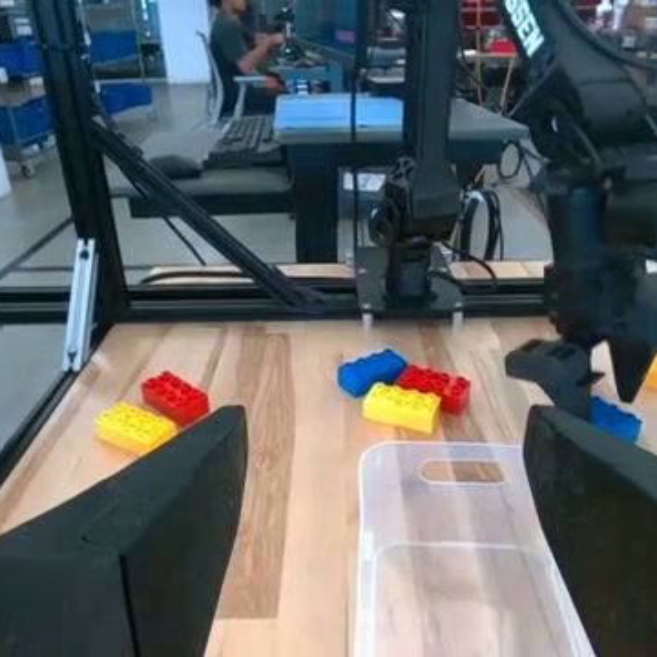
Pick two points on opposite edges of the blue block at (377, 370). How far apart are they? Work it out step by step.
Physical span: about 7.0 cm
Opposite edges: (339, 385), (404, 360)
Span in the image = sqrt((404 - 339)^2 + (385 - 360)^2) = 70 px
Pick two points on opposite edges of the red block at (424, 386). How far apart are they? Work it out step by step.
Physical span: about 6.6 cm
Opposite edges: (399, 380), (468, 398)
Span in the image = sqrt((468 - 399)^2 + (398 - 380)^2) = 71 px
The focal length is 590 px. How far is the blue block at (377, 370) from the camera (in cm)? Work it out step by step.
Depth = focal length * physical span / span in the image = 590 * 7.0 / 70 = 59.0 cm
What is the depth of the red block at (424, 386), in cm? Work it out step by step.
Depth = focal length * physical span / span in the image = 590 * 6.6 / 71 = 54.8 cm
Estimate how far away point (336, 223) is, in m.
1.122
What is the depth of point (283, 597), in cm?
37.5
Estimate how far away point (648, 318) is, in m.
0.429
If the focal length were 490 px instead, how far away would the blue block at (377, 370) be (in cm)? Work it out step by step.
Depth = focal length * physical span / span in the image = 490 * 7.0 / 70 = 49.0 cm
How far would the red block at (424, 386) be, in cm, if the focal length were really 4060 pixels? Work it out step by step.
Depth = focal length * physical span / span in the image = 4060 * 6.6 / 71 = 377.4 cm
